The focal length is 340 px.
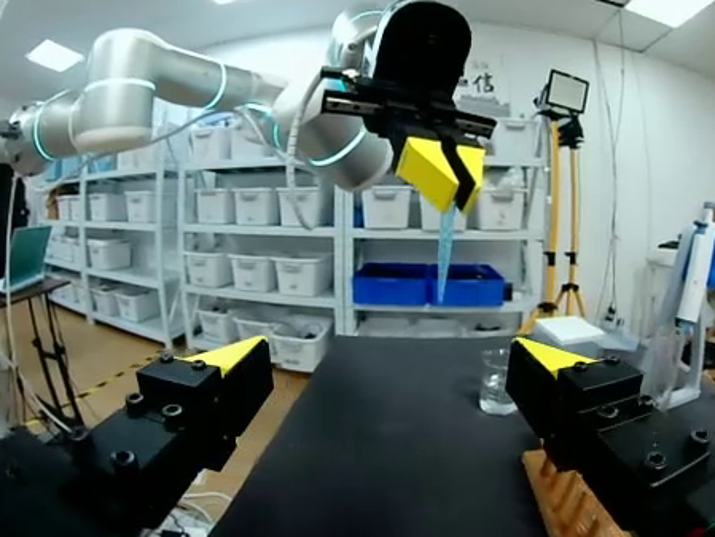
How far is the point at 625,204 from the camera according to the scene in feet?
6.61

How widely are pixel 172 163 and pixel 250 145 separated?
0.74 metres

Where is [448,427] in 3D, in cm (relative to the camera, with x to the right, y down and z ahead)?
(11.6, 22.1, 41.0)

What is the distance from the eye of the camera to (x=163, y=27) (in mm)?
2019

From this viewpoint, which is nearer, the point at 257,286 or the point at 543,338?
the point at 543,338

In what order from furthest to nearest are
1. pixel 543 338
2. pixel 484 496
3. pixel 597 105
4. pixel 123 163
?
pixel 123 163 → pixel 597 105 → pixel 543 338 → pixel 484 496

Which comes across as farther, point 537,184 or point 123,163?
point 123,163

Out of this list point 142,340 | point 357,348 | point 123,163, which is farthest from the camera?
point 142,340

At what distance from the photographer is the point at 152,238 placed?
106.61 inches

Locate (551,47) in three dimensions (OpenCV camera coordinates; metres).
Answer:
(1.552, -1.759, 1.938)

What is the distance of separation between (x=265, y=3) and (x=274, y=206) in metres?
1.60

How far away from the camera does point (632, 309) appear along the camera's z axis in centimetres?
210.2

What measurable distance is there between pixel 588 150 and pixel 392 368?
2449 millimetres

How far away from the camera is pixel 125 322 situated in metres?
2.39

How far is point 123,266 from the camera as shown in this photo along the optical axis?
259.5 centimetres

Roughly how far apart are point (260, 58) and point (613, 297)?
3.58m

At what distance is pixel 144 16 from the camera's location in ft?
5.86

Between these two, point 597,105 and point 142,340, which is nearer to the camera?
point 597,105

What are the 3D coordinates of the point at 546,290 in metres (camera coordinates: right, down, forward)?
(1.040, 0.151, 1.652)

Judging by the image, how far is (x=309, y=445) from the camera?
1.258 feet

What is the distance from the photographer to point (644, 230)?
2.00 m

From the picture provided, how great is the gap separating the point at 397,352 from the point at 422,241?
5.761 ft

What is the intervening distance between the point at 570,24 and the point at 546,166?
148.9cm
